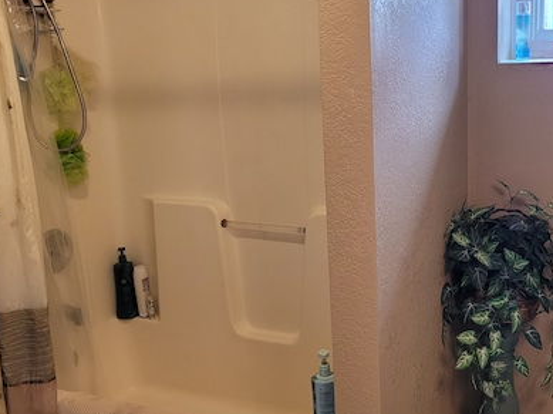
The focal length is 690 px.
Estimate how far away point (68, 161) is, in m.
2.498
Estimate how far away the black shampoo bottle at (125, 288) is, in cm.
273.2
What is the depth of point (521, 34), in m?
2.256
